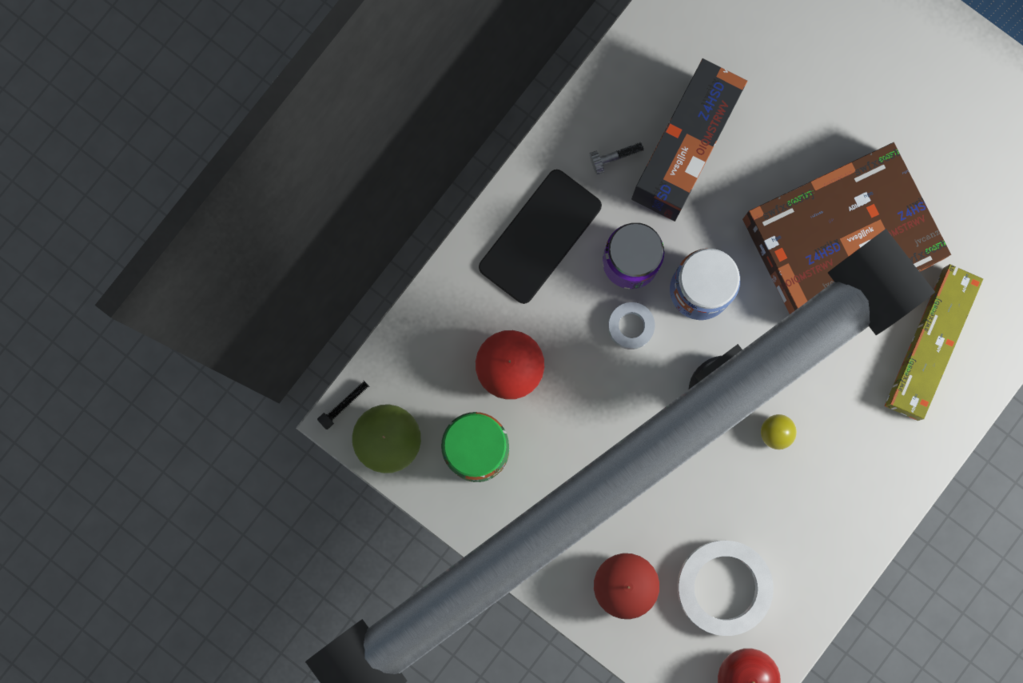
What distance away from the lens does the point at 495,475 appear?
80.94 inches

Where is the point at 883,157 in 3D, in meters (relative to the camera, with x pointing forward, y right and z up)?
(2.088, 0.447, 0.221)

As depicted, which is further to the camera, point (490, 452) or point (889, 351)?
point (889, 351)

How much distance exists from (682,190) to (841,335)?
61.9 centimetres

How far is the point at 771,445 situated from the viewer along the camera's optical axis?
2.082m

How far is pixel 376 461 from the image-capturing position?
2.046 metres

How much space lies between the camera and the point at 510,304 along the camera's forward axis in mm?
2131

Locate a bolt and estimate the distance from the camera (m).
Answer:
[612, 157], 2.129 m

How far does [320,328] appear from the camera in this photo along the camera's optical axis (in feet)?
8.967

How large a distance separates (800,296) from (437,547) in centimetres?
98.8

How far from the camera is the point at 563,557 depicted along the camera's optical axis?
6.886 feet

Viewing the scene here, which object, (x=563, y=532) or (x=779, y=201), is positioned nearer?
(x=563, y=532)

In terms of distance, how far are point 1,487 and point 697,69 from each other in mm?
1439

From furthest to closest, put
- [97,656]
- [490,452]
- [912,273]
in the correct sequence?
[97,656] → [490,452] → [912,273]

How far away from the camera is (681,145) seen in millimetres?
2062

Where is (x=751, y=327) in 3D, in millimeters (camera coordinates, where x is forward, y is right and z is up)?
(2127, 294, 17)

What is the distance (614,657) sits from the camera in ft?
6.845

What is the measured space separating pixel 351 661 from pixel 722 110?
0.879 metres

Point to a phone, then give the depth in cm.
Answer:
[539,236], 213.1 cm
